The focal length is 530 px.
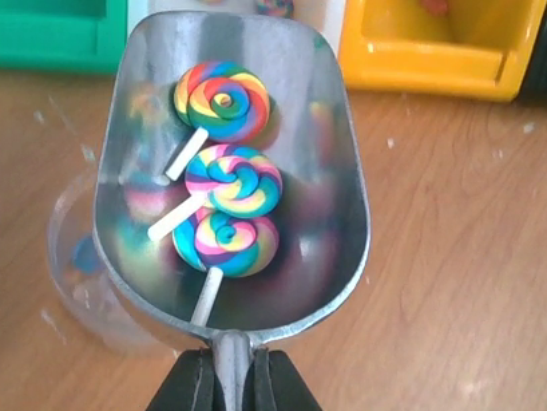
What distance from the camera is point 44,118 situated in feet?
0.965

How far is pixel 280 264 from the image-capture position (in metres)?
0.120

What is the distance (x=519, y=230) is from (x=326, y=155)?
24.7 centimetres

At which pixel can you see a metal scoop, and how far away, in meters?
(331, 206), 0.120 meters

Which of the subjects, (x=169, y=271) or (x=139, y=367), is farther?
(x=139, y=367)

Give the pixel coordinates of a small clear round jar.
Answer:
(83, 287)

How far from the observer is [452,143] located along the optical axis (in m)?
0.349

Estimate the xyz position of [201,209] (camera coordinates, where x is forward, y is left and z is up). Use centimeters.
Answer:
(12.4, 1.7, -0.1)

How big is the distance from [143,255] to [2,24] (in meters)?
0.222

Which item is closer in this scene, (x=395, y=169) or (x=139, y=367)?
(x=139, y=367)

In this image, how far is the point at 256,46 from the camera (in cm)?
13.8

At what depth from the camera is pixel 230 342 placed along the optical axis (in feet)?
0.281

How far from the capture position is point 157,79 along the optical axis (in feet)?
0.427

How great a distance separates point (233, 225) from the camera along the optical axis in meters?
0.122

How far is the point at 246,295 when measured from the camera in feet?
0.379

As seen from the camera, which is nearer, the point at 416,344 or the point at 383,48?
the point at 416,344

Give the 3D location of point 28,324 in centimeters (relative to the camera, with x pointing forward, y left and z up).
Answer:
(24.4, 11.8, -5.8)

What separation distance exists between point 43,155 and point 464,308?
250 mm
